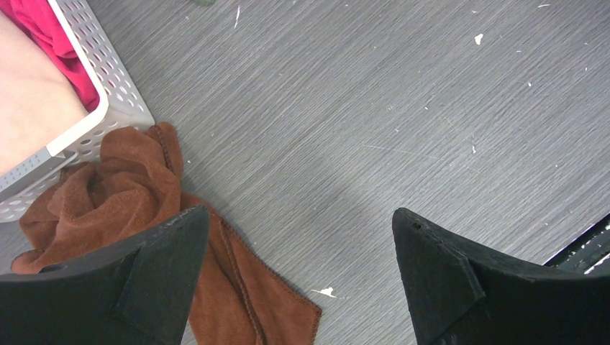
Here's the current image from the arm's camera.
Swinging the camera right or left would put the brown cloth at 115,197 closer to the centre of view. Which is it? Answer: left
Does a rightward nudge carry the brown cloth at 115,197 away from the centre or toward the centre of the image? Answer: toward the centre
